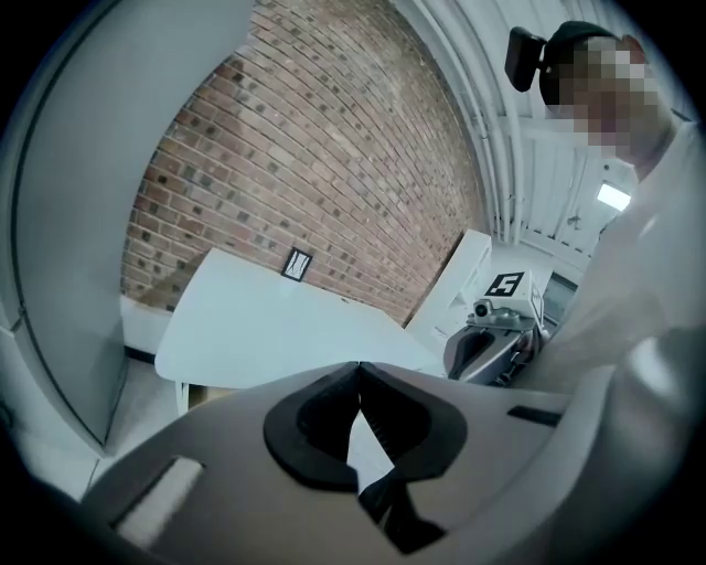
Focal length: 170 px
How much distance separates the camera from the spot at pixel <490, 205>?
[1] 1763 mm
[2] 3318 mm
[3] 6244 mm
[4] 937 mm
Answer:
1
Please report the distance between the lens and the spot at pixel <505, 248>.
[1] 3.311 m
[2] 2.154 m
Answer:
2
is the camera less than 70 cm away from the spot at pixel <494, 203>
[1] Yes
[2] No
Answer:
2
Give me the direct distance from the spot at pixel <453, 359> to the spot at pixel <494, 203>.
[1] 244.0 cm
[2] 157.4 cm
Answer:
1
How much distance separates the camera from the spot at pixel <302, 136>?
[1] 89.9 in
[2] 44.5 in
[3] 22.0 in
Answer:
3
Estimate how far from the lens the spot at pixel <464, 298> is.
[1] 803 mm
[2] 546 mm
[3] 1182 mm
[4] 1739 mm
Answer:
4
